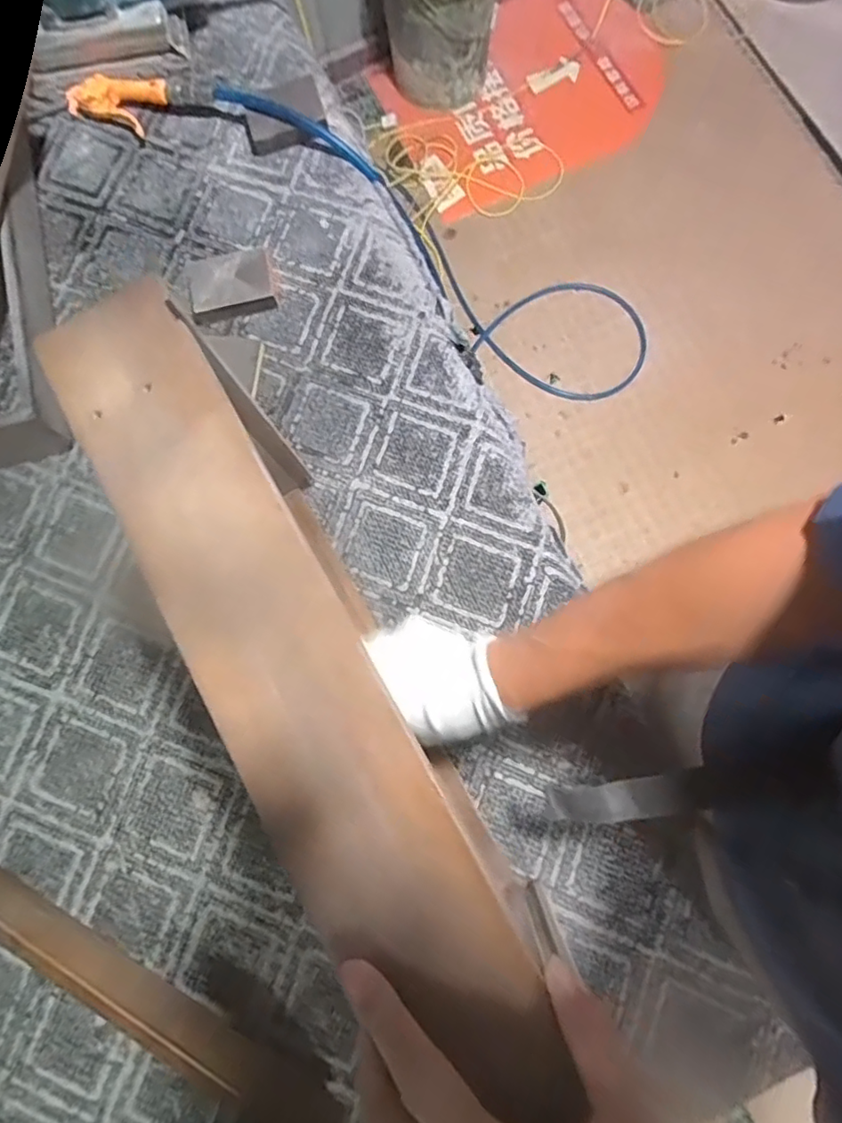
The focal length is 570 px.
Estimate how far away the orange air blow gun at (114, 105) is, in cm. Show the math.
Edges: (84, 79), (167, 107)
True span ≈ 11.5 cm
Apparent span = √((167 - 84)² + (107 - 79)²) = 88 px
Distance = focal length · true span / apparent span = 570 · 11.5 / 88 = 74.5 cm
